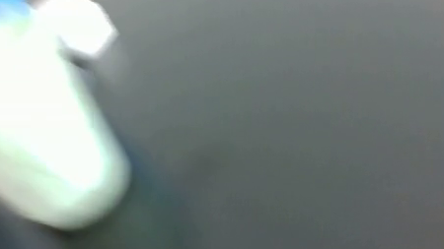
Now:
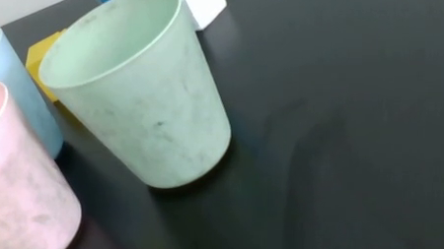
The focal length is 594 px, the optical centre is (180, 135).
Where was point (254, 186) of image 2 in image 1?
[153, 219]
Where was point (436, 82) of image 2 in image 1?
[319, 104]
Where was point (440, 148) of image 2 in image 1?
[324, 169]
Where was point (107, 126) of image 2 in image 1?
out of view
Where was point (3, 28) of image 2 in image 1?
out of view
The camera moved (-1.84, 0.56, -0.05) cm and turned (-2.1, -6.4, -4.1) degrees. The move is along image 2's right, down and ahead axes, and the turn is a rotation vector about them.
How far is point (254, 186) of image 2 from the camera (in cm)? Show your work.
Match in image 1: (153, 219)
Lens distortion: small
Without the rotation = (153, 219) rotated by (2.1, 6.4, 4.1) degrees = (214, 197)
Parallax in x = 214 − 254 = -40 px
Pixels from centre = 214 − 180 = 34 px
Depth = (focal length × move right − pixels from centre × move ahead) / parallax = (594 × (-1.84) − 34 × (-0.05)) / (-40) = (-1092.96 − (-1.7)) / (-40) = -1091.26 / (-40) = 27.3 cm
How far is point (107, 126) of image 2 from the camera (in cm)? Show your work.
Match in image 1: out of view, so can't triangulate
Depth by eye ≈ 27.4 cm
